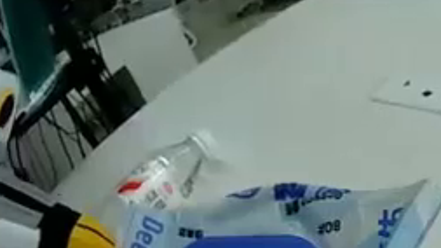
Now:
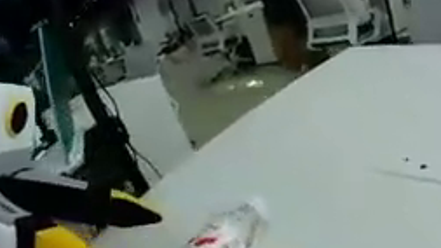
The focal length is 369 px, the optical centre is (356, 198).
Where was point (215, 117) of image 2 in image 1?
hidden
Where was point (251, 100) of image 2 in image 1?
hidden
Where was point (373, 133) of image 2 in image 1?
[372, 53]
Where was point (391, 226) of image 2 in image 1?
[368, 171]
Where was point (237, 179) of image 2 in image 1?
[207, 109]
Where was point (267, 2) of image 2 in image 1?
out of view
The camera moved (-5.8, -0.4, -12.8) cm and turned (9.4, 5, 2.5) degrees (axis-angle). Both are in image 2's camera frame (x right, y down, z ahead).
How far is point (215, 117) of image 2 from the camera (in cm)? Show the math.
Match in image 1: hidden, so can't triangulate
Depth ≈ 318.6 cm
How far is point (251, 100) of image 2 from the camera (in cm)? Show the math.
Match in image 1: hidden, so can't triangulate
Depth ≈ 330.1 cm
